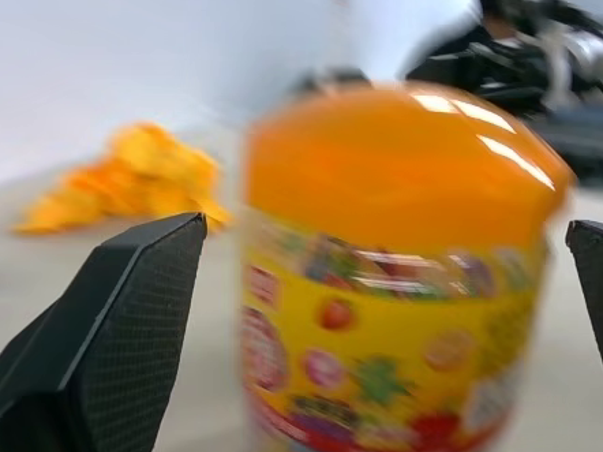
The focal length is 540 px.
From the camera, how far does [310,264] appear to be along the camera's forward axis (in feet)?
0.540

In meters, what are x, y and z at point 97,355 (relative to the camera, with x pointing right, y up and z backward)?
(-0.023, -0.015, -0.064)

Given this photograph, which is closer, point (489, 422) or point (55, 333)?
point (55, 333)

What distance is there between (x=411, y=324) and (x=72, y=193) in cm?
41.4

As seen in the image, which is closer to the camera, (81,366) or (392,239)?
(81,366)

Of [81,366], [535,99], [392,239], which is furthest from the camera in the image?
[535,99]

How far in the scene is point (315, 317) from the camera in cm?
16.7

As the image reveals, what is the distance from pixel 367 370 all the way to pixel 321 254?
0.039 meters

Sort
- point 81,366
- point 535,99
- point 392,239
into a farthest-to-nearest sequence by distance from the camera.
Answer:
point 535,99 → point 392,239 → point 81,366

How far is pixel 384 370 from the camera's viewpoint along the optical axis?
16.5cm

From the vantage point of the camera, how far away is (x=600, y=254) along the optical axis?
0.088 meters

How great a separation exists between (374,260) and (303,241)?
0.076ft

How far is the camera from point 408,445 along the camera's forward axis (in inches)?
6.92

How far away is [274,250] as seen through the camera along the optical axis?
0.570 feet

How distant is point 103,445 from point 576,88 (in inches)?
17.10

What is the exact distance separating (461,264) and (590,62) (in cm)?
31.8

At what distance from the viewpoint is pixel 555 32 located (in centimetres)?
38.8

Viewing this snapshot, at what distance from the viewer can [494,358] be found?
0.167m

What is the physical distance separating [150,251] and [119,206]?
1.455ft

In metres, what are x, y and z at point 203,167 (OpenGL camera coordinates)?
(-0.091, 0.056, -0.514)

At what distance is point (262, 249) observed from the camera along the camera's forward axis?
17.9cm

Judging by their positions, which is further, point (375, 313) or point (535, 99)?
point (535, 99)

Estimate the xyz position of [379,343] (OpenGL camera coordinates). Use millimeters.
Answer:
(24, -35, -162)
